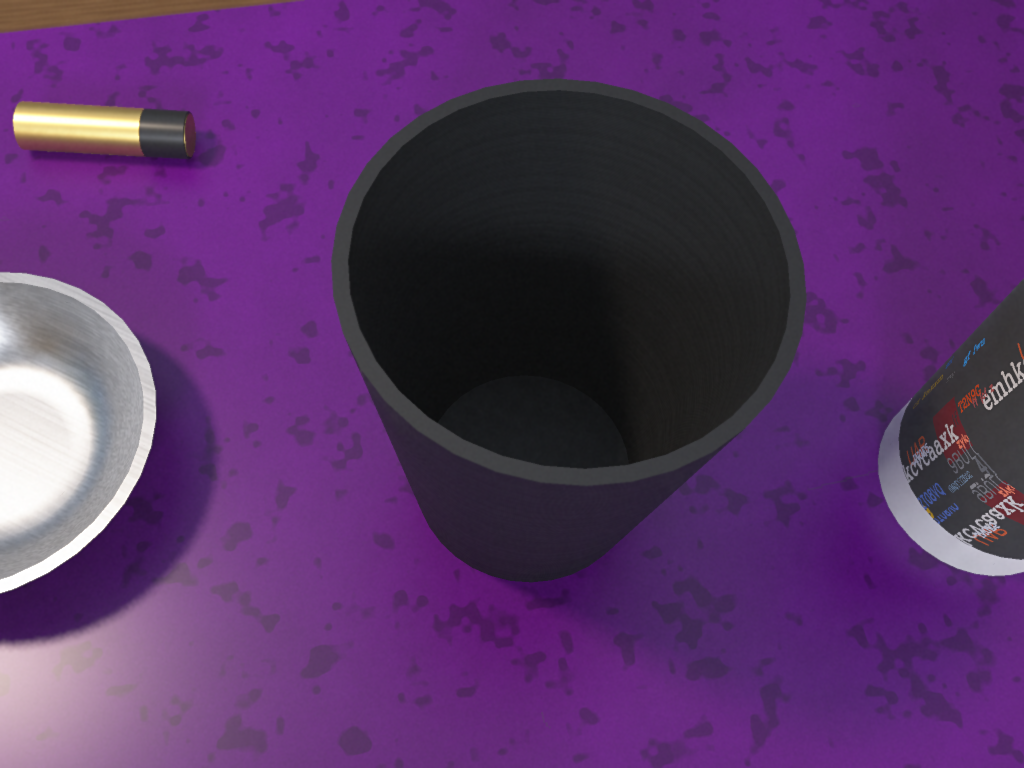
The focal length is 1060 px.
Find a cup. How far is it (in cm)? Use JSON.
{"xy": [562, 312], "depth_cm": 27.2}
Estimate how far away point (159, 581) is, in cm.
27.0
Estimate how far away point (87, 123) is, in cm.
31.4
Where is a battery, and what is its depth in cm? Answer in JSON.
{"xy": [104, 130], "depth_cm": 31.5}
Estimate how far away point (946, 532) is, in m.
0.27
